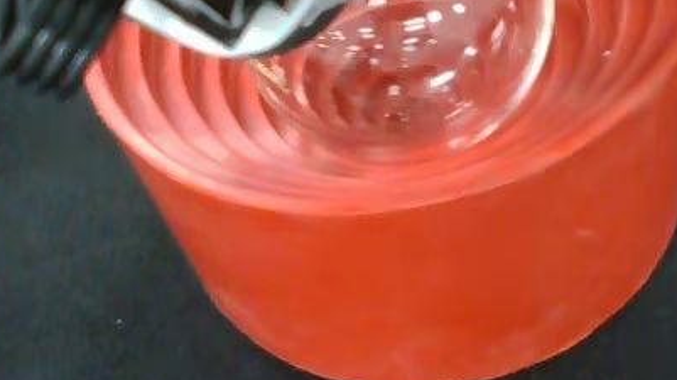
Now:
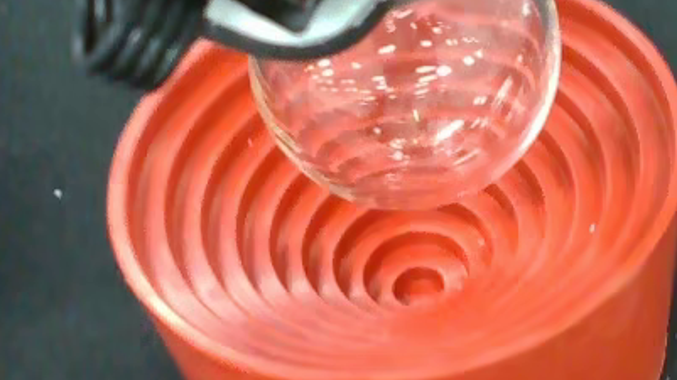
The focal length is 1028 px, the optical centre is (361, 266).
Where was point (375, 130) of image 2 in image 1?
moved
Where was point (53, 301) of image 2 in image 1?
[33, 157]
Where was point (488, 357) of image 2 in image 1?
[491, 181]
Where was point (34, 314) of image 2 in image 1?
[13, 171]
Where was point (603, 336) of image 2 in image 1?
[617, 162]
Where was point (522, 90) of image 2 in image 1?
moved
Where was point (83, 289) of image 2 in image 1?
[64, 144]
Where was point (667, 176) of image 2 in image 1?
out of view
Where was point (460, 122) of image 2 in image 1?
moved
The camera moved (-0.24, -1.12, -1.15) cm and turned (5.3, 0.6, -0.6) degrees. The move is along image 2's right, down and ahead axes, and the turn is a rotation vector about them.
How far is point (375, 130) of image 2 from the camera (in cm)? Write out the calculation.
In image 1: it moved, so can't triangulate
Depth ≈ 15.2 cm
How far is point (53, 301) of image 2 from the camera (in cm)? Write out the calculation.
In image 1: (33, 157)
Lens distortion: small
With the camera's turn undone = (33, 157) rotated by (-5.3, -0.6, 0.6) degrees = (24, 249)
Parallax in y = 249 − 301 = -52 px
Pixels from centre = 249 − 266 = -17 px
Depth = (focal length × move down − pixels from centre × move ahead) / parallax = (1028 × (-1.12) − (-17) × (-1.15)) / (-52) = (-1151.36 − 19.55) / (-52) = -1170.91 / (-52) = 22.5 cm
